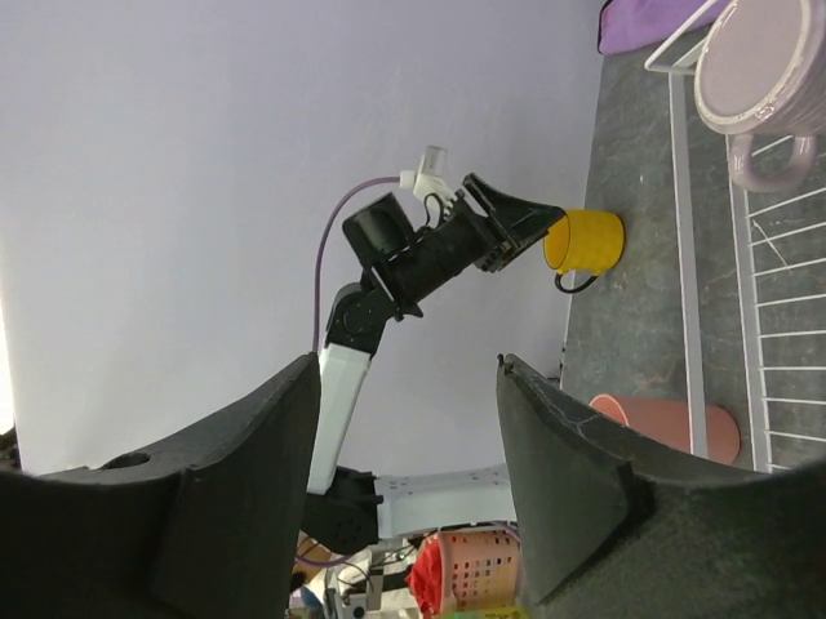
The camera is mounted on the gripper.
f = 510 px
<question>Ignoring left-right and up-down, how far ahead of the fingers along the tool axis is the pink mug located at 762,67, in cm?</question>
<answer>The pink mug located at 762,67 is 24.4cm ahead.</answer>
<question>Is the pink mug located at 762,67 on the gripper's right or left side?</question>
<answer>Right!</answer>
